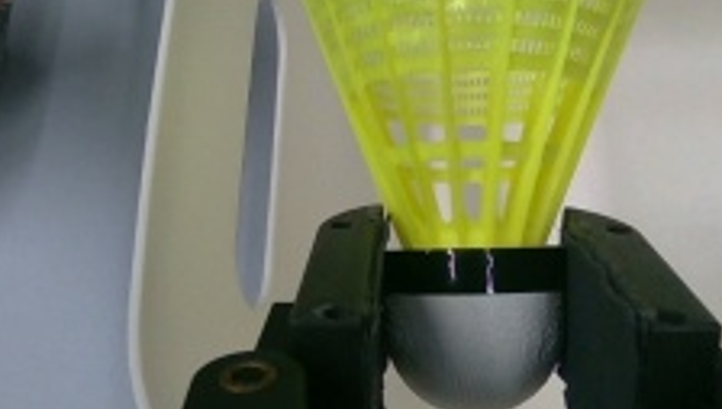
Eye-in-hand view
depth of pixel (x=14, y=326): 28.0 centimetres
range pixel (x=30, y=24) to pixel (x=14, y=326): 14.1 centimetres
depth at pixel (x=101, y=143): 30.3 centimetres
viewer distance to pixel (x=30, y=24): 33.1 centimetres
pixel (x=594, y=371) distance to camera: 8.1 centimetres
